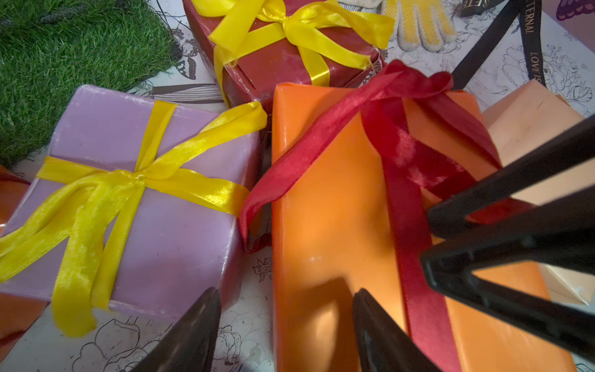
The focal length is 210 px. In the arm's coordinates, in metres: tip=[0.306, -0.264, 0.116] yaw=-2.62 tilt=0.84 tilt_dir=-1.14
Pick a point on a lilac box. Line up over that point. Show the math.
Lilac box: pixel (182, 252)
Where the gripper would land: (287, 299)
Gap right in the picture ~ -0.060 m
Gap up in the picture ~ 0.020 m
Picture right, in the arm's axes = (cos(yaw), sin(yaw)) = (cos(-2.62), sin(-2.62)) = (-0.867, -0.498)
Picture up, in the arm's axes = (-sin(yaw), cos(yaw)) = (0.498, -0.867)
Move = gap right * picture right + gap up * picture up = -0.060 * (-0.867, -0.498) + 0.020 * (0.498, -0.867) = (0.062, 0.013) m
New position = tip + move = (0.306, -0.264) + (0.062, 0.013) = (0.368, -0.251) m
Length of the move = sqrt(0.062**2 + 0.013**2) = 0.063 m
Lined up to begin with (within 0.02 m)? 0.063 >= 0.02, so no
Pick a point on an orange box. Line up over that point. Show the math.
Orange box: pixel (333, 247)
Where the gripper would land: (287, 299)
Gap right in the picture ~ 0.021 m
Gap up in the picture ~ 0.022 m
Picture right, in the arm's axes = (cos(yaw), sin(yaw)) = (cos(-2.62), sin(-2.62)) = (-0.867, -0.498)
Picture up, in the arm's axes = (-sin(yaw), cos(yaw)) = (0.498, -0.867)
Move = gap right * picture right + gap up * picture up = 0.021 * (-0.867, -0.498) + 0.022 * (0.498, -0.867) = (-0.007, -0.030) m
New position = tip + move = (0.306, -0.264) + (-0.007, -0.030) = (0.299, -0.294) m
Length of the move = sqrt((-0.007)**2 + (-0.030)**2) = 0.031 m
Lined up to begin with (within 0.02 m)? 0.031 >= 0.02, so no
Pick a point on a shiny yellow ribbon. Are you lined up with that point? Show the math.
Shiny yellow ribbon: pixel (100, 194)
Where the gripper would land: (287, 299)
Gap right in the picture ~ -0.106 m
Gap up in the picture ~ 0.049 m
Picture right, in the arm's axes = (cos(yaw), sin(yaw)) = (cos(-2.62), sin(-2.62)) = (-0.867, -0.498)
Picture up, in the arm's axes = (-sin(yaw), cos(yaw)) = (0.498, -0.867)
Move = gap right * picture right + gap up * picture up = -0.106 * (-0.867, -0.498) + 0.049 * (0.498, -0.867) = (0.116, 0.010) m
New position = tip + move = (0.306, -0.264) + (0.116, 0.010) = (0.422, -0.254) m
Length of the move = sqrt(0.116**2 + 0.010**2) = 0.116 m
Lined up (within 0.02 m)? 0.116 >= 0.02, so no
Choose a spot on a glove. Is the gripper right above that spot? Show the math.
Glove: pixel (424, 24)
Where the gripper would land: (287, 299)
Gap right in the picture ~ 0.218 m
Gap up in the picture ~ 0.336 m
Picture right, in the arm's axes = (cos(yaw), sin(yaw)) = (cos(-2.62), sin(-2.62)) = (-0.867, -0.498)
Picture up, in the arm's axes = (-sin(yaw), cos(yaw)) = (0.498, -0.867)
Move = gap right * picture right + gap up * picture up = 0.218 * (-0.867, -0.498) + 0.336 * (0.498, -0.867) = (-0.022, -0.400) m
New position = tip + move = (0.306, -0.264) + (-0.022, -0.400) = (0.284, -0.664) m
Length of the move = sqrt((-0.022)**2 + (-0.400)**2) = 0.401 m
Lined up (within 0.02 m)? 0.401 >= 0.02, so no
